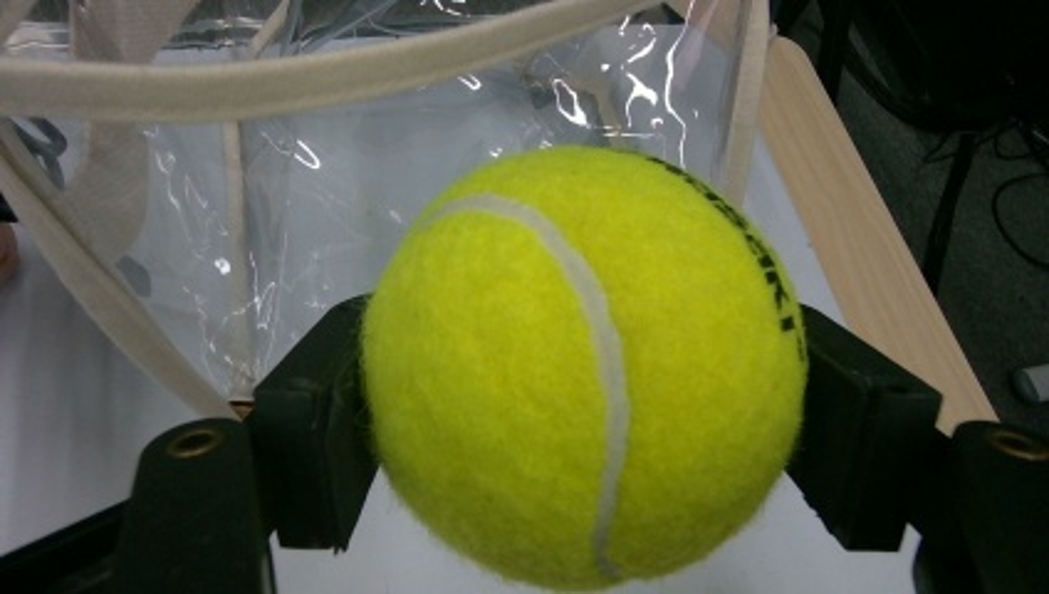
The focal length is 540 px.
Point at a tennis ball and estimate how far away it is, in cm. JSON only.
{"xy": [585, 342], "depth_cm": 6.2}
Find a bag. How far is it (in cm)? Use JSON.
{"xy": [238, 134], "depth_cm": 32.2}
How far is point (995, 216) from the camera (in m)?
1.259
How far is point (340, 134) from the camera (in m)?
0.337
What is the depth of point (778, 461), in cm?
7.0
